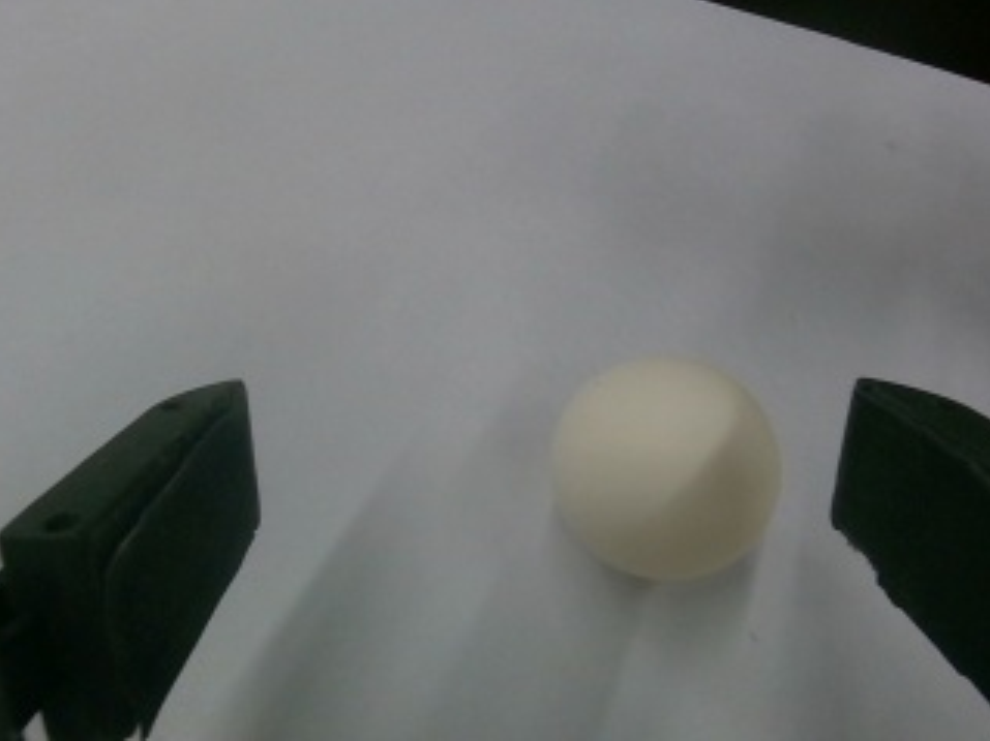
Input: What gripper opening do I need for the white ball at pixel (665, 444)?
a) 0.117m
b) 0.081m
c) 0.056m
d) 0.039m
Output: d
